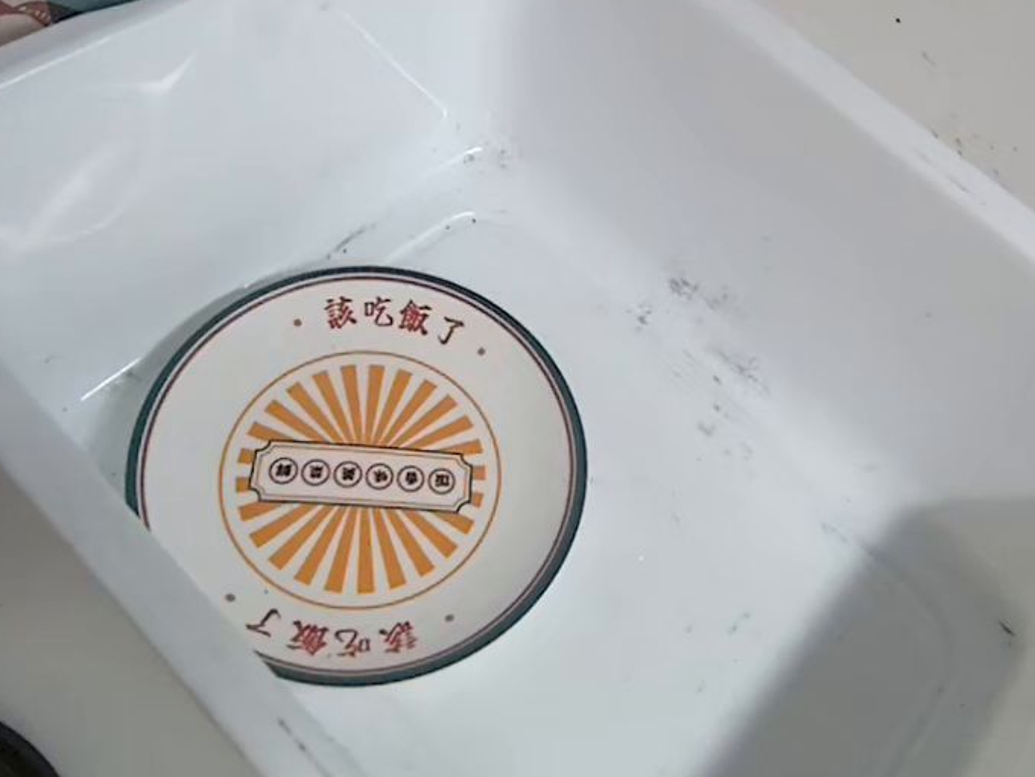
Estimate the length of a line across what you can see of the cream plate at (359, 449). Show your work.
Actual size ≈ 17.5 cm
Edge pixels: (228, 307), (509, 622)
Apparent size = √((509 - 228)² + (622 - 307)²) = 422 px
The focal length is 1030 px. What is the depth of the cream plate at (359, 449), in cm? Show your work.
Depth = focal length × actual size / apparent size = 1030 × 17.5 / 422 = 42.7 cm
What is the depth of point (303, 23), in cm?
40.9
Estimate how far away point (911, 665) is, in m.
0.442
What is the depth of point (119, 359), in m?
0.424
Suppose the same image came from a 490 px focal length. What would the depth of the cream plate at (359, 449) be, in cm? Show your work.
Depth = focal length × actual size / apparent size = 490 × 17.5 / 422 = 20.3 cm
